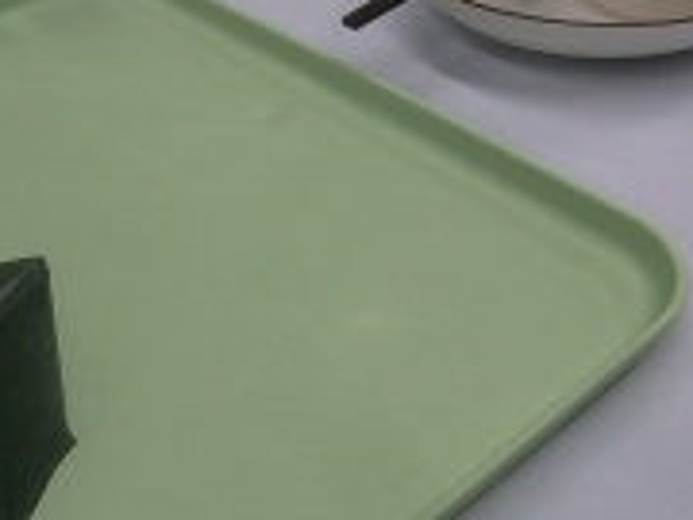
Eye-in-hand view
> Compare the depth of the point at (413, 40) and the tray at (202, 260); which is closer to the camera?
The tray at (202, 260).
